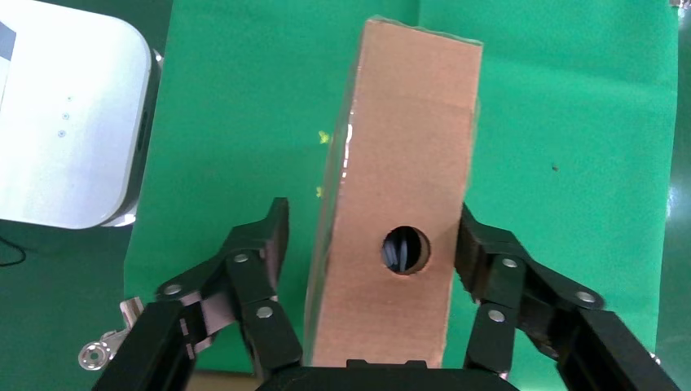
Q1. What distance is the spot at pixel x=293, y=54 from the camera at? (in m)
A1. 0.378

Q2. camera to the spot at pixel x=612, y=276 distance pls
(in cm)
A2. 38.6

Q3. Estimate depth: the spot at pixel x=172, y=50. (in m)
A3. 0.373

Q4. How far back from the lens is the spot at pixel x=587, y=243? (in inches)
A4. 15.2

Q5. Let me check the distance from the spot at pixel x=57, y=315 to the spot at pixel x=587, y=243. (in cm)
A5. 62.8

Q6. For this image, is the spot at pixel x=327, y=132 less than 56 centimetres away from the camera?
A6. Yes.

